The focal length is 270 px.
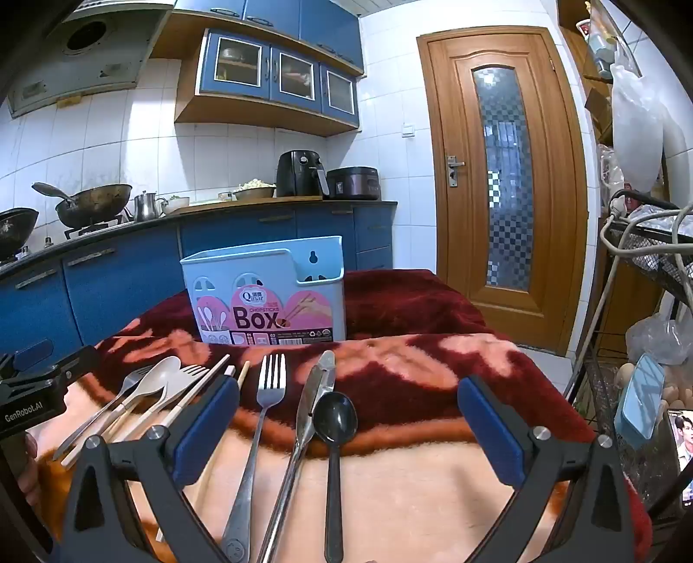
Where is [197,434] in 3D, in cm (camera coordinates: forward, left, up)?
(6.5, 4.6, -4.1)

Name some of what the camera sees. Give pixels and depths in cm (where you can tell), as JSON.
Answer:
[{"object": "light blue chopstick box", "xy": [267, 295], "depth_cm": 27.0}, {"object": "wire rack", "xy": [641, 269]}, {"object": "phone", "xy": [682, 451]}, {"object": "knife", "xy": [310, 412], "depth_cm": 16.9}, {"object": "fork", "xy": [260, 425], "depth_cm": 16.2}, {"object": "wooden door", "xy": [503, 173], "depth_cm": 110.9}]

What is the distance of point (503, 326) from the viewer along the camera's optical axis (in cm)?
133.2

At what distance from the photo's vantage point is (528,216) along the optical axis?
1100 mm

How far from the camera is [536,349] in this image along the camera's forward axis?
1.23 m

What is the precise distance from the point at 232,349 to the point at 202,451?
0.23 m

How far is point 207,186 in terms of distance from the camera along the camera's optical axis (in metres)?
1.12

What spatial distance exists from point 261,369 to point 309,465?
108mm

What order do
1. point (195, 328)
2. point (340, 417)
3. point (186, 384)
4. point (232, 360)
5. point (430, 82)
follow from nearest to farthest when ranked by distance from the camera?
point (340, 417) → point (186, 384) → point (232, 360) → point (195, 328) → point (430, 82)

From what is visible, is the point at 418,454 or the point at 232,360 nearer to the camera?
the point at 418,454

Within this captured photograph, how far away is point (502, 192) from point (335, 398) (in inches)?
56.22

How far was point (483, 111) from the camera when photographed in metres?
1.03

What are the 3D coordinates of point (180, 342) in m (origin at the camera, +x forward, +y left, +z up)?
(0.289, 0.213, -0.054)

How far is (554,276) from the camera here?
1081 mm

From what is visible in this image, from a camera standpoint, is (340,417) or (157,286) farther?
(157,286)

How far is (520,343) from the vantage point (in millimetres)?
1294

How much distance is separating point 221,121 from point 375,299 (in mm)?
1340

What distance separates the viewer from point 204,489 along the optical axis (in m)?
0.11
